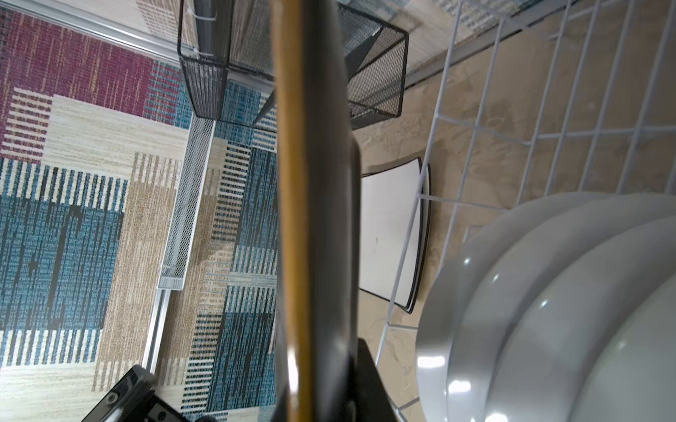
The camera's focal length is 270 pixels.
Q1. Checking: how far is point (x=528, y=24) from my camera right now (cm)? Round it. Answer in JSON.
A1. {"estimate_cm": 33}

Q2. How far into the scene is point (x=11, y=358), counting from the camera (cm)? Round it. Answer in JSON.
A2. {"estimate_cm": 56}

Q3. Between point (x=30, y=64) and point (x=492, y=146), which is further from where the shot was taken? Answer in JSON.
A3. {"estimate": "point (x=30, y=64)"}

Q4. Please verify whether the lens is less than 40 cm from point (x=25, y=322). Answer in JSON.
A4. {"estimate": false}

